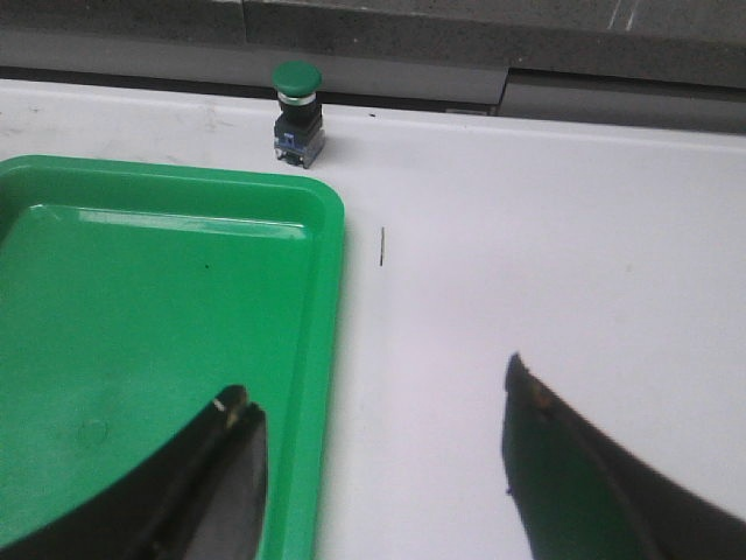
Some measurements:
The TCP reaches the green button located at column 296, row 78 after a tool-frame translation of 59 millimetres to the left, 51 millimetres up and 348 millimetres forward.
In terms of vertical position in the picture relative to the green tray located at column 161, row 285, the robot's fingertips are further down.
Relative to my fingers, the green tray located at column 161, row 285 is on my left.
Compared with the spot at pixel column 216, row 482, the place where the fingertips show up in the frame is higher.
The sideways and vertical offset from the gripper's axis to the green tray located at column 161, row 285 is 146 millimetres to the left and 78 millimetres down.
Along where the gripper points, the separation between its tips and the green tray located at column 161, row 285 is 263 millimetres.
